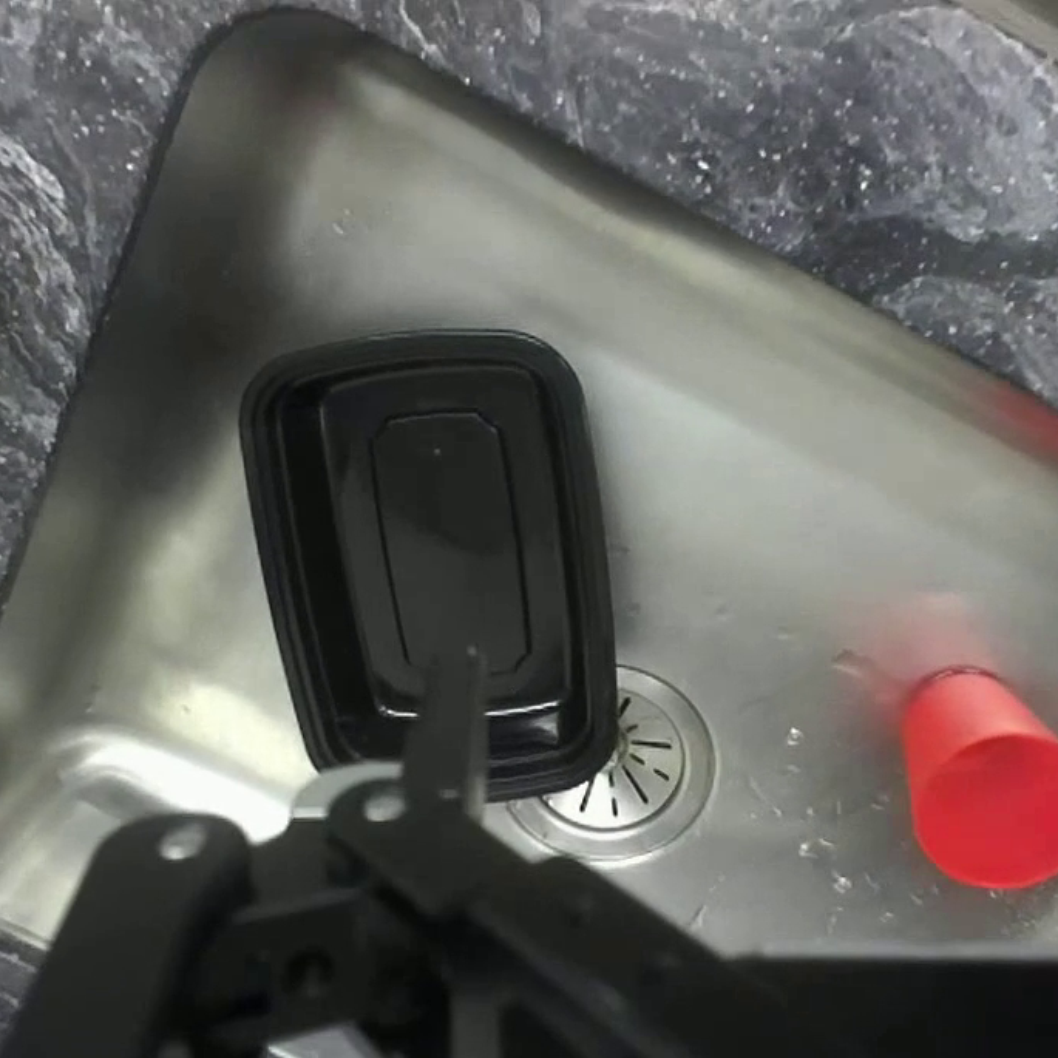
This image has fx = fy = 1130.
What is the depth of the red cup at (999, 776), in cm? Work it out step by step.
Actual size ≈ 9.9 cm
Opposite edges: (985, 672), (1015, 887)
Size in pixels = √((1015 - 985)² + (887 - 672)²) = 217 px
Depth = focal length · actual size / size in pixels = 1130 · 9.9 / 217 = 51.6 cm
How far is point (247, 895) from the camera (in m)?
0.108
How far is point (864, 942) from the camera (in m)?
0.616
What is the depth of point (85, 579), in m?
0.545
